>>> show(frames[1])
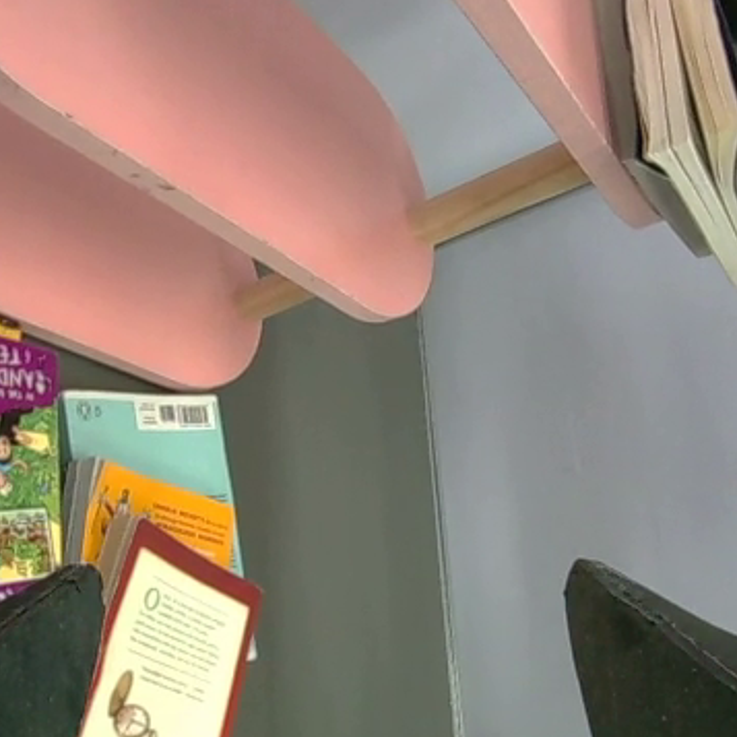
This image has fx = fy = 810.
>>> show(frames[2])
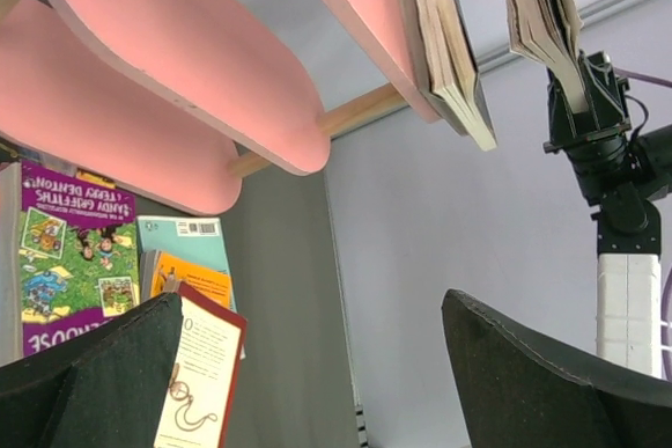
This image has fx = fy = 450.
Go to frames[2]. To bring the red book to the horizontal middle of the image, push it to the right.
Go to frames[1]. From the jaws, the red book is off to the left as seen in the photo.
